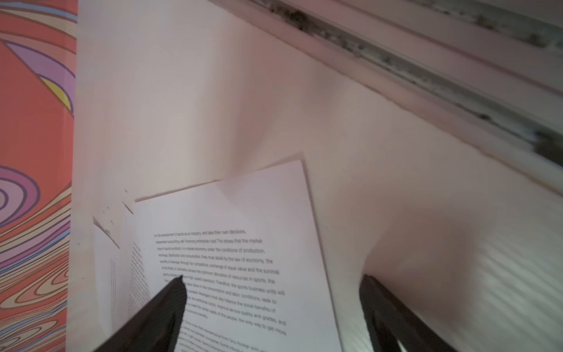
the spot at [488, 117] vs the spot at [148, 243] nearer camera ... The spot at [488, 117]
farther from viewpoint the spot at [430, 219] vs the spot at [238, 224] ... The spot at [238, 224]
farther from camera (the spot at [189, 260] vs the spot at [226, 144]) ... The spot at [189, 260]
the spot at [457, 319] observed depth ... 0.078 m
